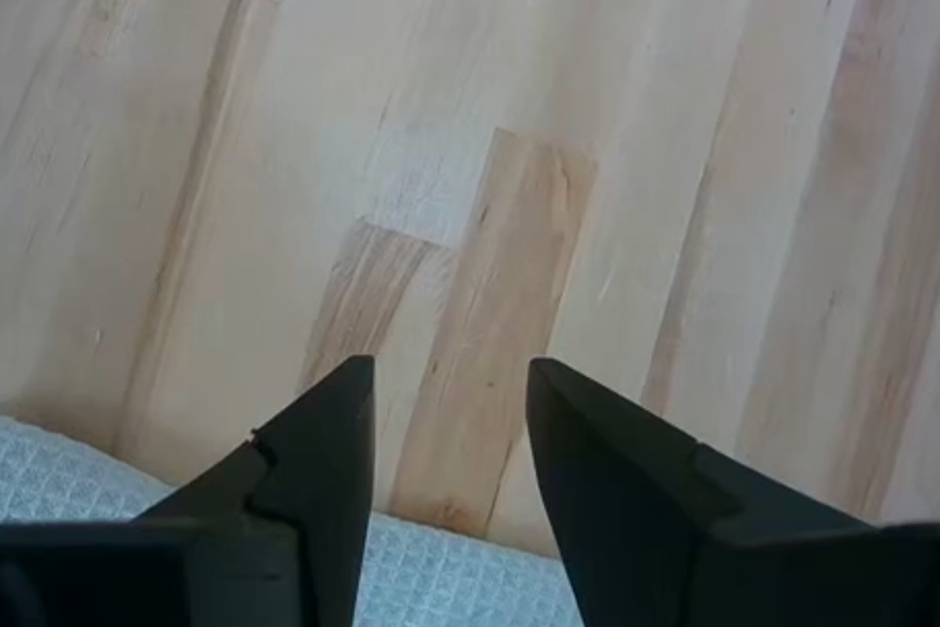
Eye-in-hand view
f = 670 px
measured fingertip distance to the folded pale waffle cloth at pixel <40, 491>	0.167 m
